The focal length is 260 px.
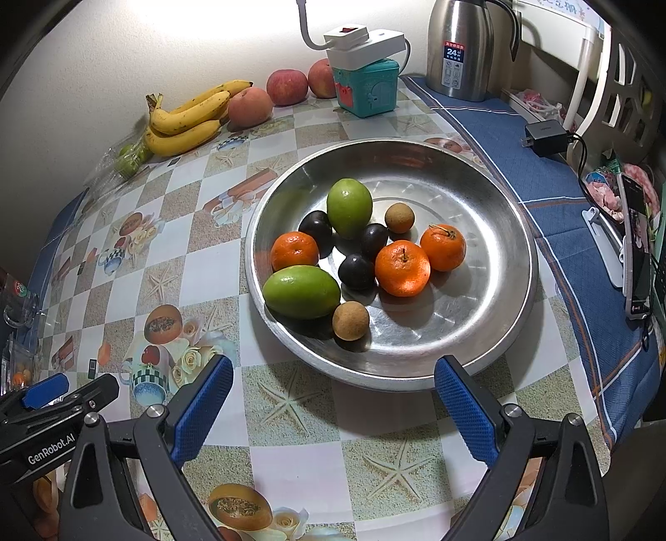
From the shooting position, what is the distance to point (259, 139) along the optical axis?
31.5 cm

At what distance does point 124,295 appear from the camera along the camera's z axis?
22.9 centimetres

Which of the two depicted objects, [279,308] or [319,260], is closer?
[279,308]

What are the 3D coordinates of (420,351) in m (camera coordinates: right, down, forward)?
(0.063, 0.047, 0.169)

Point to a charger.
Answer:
(545, 137)

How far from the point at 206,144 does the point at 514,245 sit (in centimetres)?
45.2

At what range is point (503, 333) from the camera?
0.450 feet

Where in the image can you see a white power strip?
(366,50)

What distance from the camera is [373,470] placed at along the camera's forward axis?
136 millimetres

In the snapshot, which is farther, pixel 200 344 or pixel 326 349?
pixel 200 344

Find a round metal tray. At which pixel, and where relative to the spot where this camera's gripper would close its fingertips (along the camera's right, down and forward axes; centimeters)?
(491, 333), offset (11.1, -0.4, 2.2)

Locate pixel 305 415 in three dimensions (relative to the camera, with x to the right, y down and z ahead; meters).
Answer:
(-0.018, 0.089, 0.160)

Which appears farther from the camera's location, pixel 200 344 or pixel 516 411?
pixel 200 344

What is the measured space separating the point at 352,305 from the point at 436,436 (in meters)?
0.11

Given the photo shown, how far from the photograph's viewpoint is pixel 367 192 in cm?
19.8

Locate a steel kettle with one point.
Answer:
(462, 45)

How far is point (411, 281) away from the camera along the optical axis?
164 millimetres

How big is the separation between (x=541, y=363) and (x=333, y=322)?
0.17m

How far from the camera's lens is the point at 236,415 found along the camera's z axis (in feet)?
0.54

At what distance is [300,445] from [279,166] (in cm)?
28.5

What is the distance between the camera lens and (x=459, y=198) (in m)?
0.22
